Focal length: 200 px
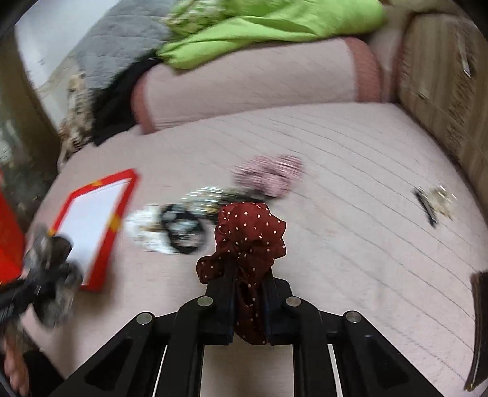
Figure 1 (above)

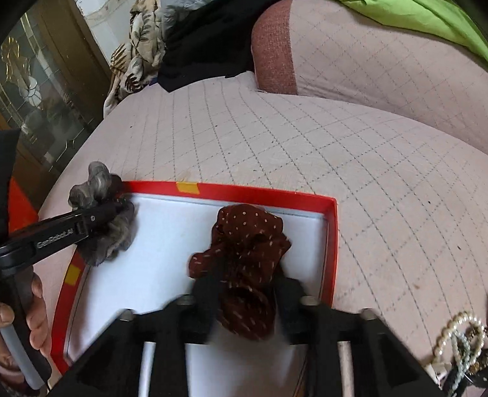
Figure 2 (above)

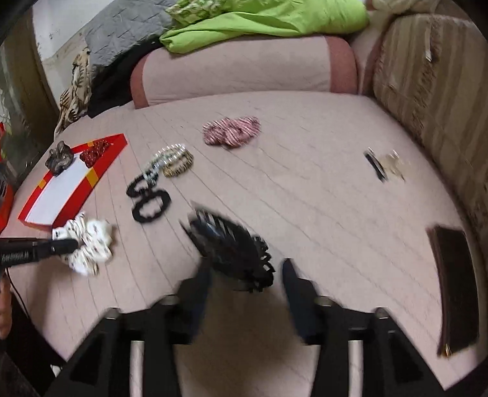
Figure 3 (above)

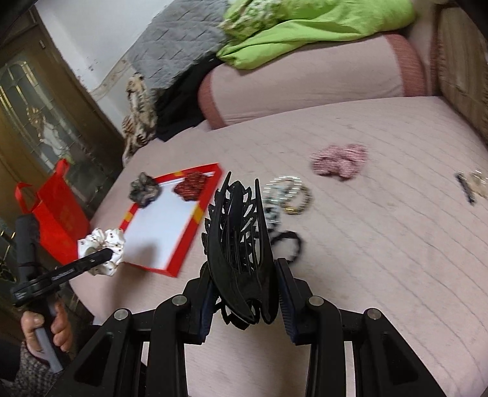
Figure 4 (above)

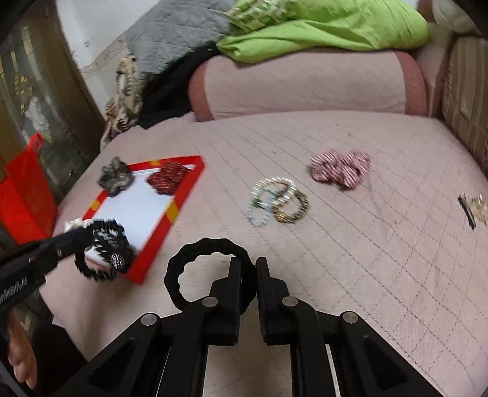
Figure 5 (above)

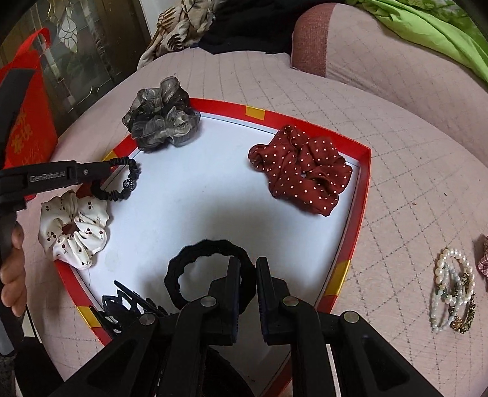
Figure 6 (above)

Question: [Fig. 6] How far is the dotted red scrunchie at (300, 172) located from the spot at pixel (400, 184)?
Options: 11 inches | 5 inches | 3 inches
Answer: 5 inches

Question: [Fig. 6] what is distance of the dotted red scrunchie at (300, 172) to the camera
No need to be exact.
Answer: 6 inches

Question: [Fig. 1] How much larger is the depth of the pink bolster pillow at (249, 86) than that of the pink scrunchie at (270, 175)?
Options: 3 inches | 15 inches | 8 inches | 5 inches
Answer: 8 inches

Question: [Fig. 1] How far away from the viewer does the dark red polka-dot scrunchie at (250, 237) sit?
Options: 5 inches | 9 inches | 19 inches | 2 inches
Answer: 5 inches

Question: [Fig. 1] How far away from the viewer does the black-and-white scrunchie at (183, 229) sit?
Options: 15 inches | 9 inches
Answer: 9 inches

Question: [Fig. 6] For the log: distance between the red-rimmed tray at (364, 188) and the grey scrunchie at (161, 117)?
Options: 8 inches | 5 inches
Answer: 8 inches

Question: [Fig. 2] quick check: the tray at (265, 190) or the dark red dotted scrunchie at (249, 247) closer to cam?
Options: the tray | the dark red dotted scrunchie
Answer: the dark red dotted scrunchie

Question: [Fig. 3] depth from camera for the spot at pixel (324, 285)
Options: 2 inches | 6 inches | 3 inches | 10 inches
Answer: 6 inches

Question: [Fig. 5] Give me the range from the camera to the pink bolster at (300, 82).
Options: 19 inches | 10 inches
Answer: 19 inches

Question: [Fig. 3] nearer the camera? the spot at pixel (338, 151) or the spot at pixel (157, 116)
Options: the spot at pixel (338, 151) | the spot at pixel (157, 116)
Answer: the spot at pixel (338, 151)

